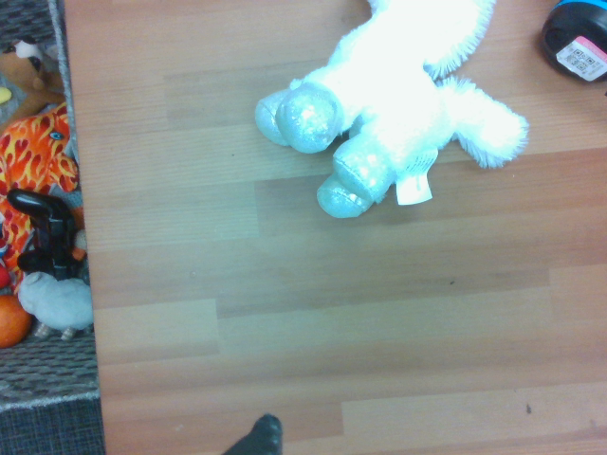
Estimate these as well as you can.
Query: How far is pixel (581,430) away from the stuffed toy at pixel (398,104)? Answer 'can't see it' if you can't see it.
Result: 27.9cm
